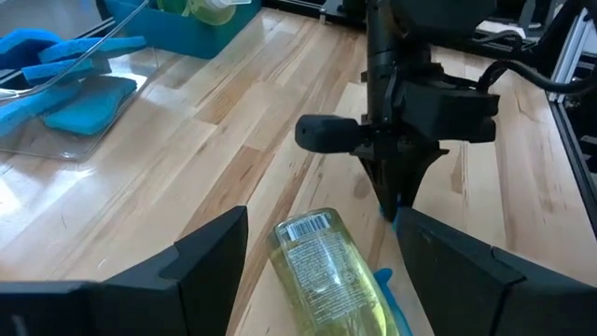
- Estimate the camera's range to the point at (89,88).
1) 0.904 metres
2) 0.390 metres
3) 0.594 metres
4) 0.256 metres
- 2) 0.390 metres
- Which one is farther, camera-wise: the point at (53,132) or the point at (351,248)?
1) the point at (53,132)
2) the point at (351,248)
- 1) the point at (53,132)
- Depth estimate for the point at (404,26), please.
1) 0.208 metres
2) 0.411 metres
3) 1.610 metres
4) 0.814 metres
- 1) 0.208 metres
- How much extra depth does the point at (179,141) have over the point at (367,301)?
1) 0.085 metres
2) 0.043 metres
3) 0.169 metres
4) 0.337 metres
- 3) 0.169 metres
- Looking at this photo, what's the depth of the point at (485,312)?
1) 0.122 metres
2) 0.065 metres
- 2) 0.065 metres
